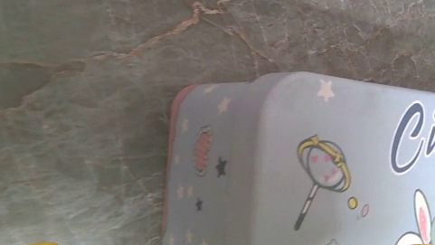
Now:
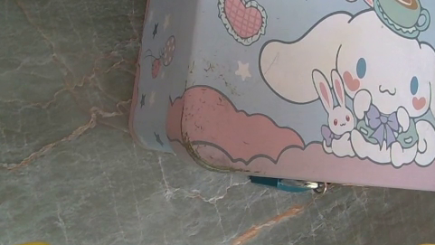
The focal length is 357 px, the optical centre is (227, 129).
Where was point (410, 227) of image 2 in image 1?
out of view
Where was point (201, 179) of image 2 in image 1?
hidden
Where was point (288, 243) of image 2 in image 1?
hidden
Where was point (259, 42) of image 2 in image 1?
out of view
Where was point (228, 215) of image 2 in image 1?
hidden
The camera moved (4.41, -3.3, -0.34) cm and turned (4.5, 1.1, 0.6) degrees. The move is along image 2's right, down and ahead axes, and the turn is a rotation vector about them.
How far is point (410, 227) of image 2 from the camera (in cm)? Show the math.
Same point in image 1: out of view, so can't triangulate
Depth ~ 27.9 cm
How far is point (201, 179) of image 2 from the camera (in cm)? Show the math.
Same point in image 1: hidden, so can't triangulate
Depth ~ 18.9 cm
